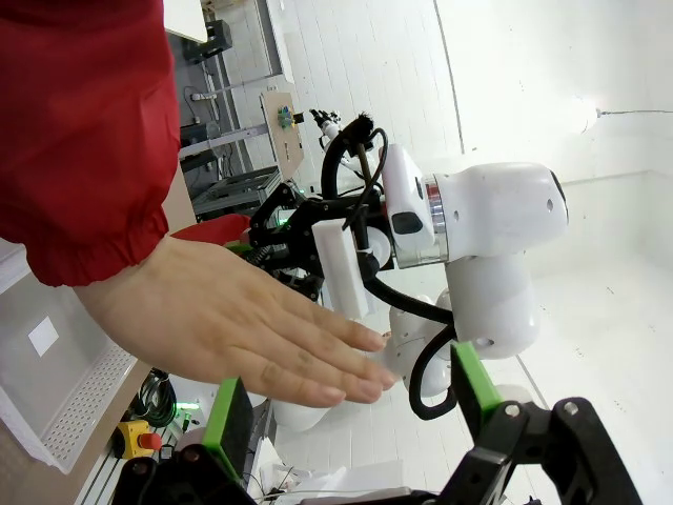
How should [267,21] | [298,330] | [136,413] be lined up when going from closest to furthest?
[298,330]
[136,413]
[267,21]

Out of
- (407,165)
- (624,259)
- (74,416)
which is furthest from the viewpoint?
(624,259)

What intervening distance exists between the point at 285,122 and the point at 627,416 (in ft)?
11.165

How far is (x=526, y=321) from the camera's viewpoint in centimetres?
34.6

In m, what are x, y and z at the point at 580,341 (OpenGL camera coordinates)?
(2.363, -0.811, -3.129)

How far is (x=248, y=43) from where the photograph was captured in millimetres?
3736

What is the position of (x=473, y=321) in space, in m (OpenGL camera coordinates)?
(0.135, -0.063, -0.359)

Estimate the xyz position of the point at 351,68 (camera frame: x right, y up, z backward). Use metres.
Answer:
(0.151, 2.005, -3.725)

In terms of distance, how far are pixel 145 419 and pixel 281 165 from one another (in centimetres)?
185.2

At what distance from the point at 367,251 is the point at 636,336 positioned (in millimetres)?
3946

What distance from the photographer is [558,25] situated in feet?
10.616

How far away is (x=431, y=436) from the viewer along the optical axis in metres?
2.641

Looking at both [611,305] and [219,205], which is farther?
[611,305]

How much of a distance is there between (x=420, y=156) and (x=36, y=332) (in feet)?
13.312

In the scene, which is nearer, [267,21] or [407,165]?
[407,165]

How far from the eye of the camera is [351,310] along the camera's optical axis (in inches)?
11.00

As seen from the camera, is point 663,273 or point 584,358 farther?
point 663,273

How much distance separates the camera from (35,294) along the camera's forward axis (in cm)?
39.9

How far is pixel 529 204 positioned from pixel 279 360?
0.250 metres

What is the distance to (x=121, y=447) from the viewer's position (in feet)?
2.046

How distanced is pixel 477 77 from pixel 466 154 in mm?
874

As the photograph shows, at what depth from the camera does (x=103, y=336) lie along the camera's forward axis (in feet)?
1.763

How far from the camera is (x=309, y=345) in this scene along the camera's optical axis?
0.715ft
